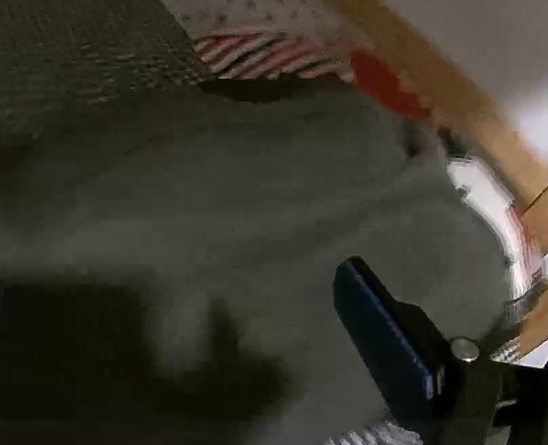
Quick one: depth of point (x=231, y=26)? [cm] About 64.2 cm.
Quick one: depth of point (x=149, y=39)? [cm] About 53.8 cm.
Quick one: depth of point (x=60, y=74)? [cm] About 38.8 cm.
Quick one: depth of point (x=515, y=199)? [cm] About 60.5 cm.
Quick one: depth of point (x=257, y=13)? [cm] About 65.7 cm.
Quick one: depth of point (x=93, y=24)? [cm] About 48.4 cm.
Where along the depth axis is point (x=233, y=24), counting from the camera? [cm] About 64.4 cm.
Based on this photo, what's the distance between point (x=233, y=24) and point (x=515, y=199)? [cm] About 55.8 cm.
